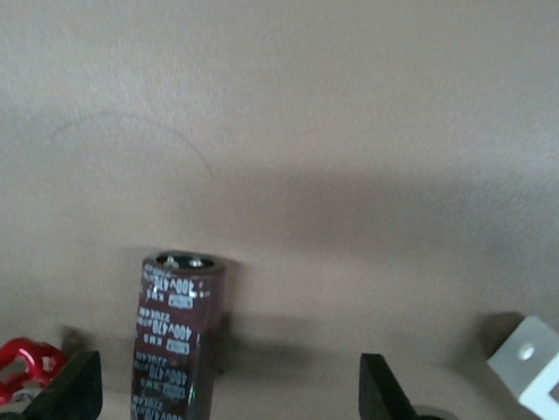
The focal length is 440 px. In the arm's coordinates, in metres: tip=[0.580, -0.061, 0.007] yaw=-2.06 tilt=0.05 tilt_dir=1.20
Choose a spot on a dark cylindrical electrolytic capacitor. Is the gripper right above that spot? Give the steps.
Dark cylindrical electrolytic capacitor: pixel (174, 345)
Spot straight below the gripper: (233, 363)
Error right in the picture ≈ -0.017 m
Error up in the picture ≈ 0.018 m
Picture right, in the arm's axes = (cos(yaw), sin(yaw)) = (cos(-2.06), sin(-2.06)) = (-0.470, -0.883)
Picture up, in the arm's axes = (-sin(yaw), cos(yaw)) = (0.883, -0.470)
Move = error right · picture right + error up · picture up = -0.017 · (-0.470, -0.883) + 0.018 · (0.883, -0.470) = (0.024, 0.007) m
Target = tip + move = (0.580, -0.061) + (0.024, 0.007) = (0.604, -0.054) m
Distance to move = √(0.024² + 0.007²) = 0.025 m
Lined up (within 0.02 m)? 0.025 ≥ 0.02, so no
